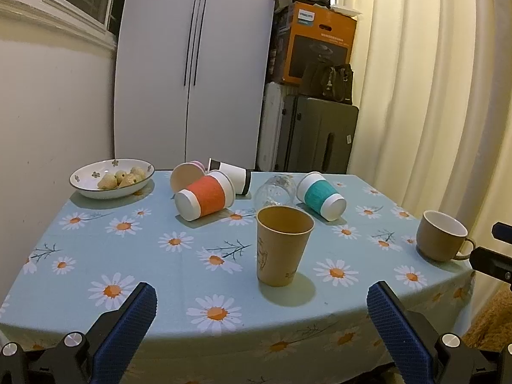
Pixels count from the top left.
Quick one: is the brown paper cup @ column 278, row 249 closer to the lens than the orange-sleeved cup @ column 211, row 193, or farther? closer
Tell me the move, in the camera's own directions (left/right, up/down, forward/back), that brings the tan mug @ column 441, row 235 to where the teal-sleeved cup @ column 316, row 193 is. left by 8.2 inches, up by 3.1 inches, forward by 5.1 inches
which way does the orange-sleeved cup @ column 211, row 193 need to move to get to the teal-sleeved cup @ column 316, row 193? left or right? right
